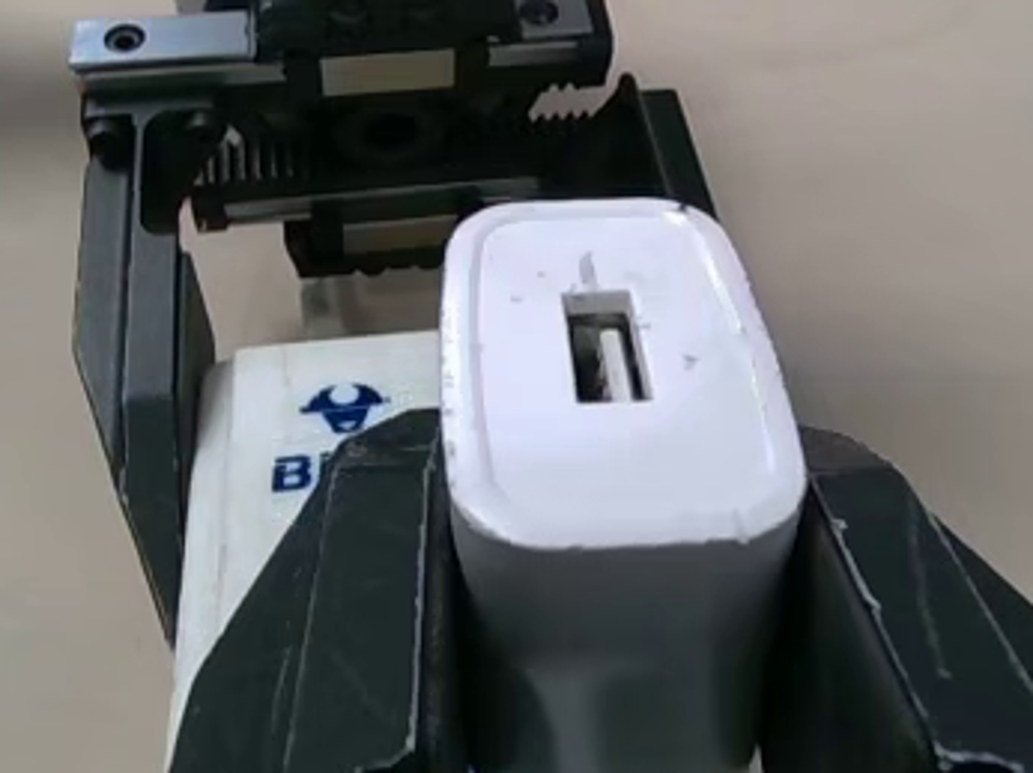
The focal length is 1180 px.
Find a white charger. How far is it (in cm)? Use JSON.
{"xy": [619, 425], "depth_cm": 7.8}
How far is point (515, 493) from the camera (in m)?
0.073
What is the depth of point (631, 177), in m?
0.162
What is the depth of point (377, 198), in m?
0.171
